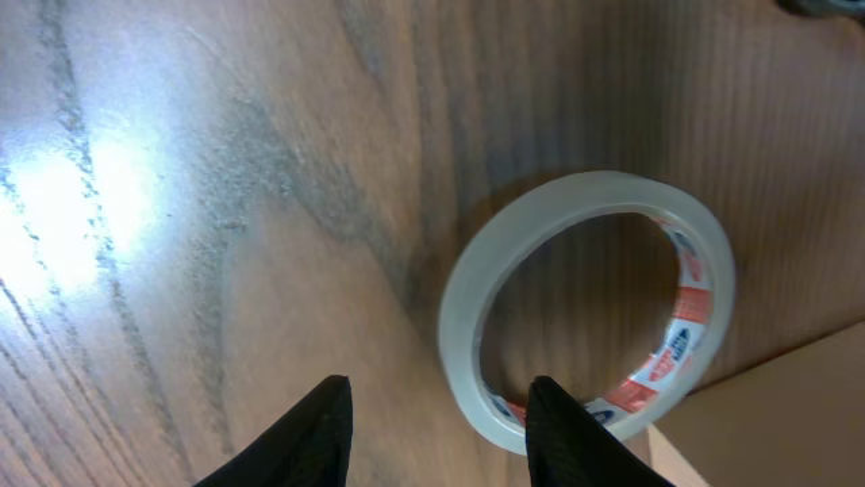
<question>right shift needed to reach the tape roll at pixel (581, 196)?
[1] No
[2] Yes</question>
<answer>[2]</answer>
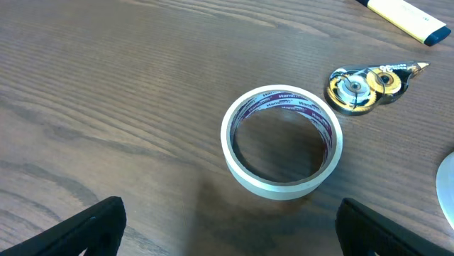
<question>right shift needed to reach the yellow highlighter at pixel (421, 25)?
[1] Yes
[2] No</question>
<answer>[1]</answer>
